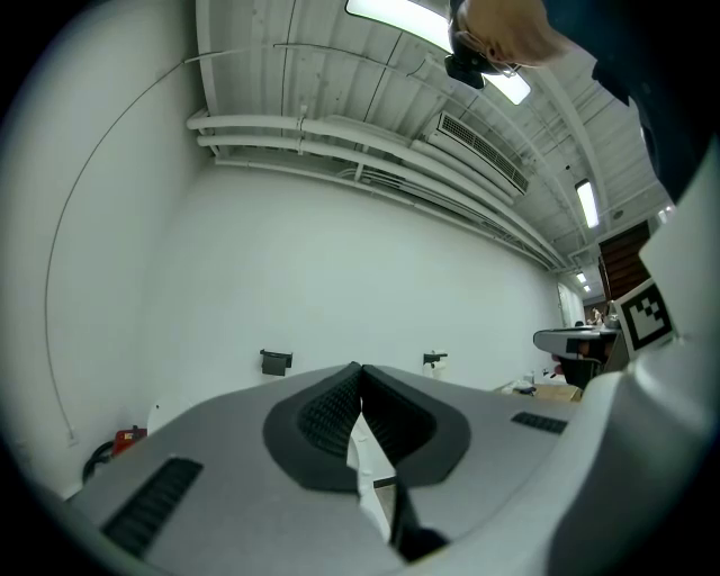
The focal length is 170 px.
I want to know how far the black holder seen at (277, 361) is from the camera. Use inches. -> Roughly 32.7 in.
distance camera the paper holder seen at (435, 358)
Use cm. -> Depth: 114.8 cm.
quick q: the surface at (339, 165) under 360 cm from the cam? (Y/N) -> Y
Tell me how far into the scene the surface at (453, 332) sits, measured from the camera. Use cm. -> I'd estimate 134.6 cm.
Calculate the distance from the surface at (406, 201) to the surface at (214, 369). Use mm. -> Somewhere around 2023 mm.
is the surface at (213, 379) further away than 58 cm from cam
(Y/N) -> Y
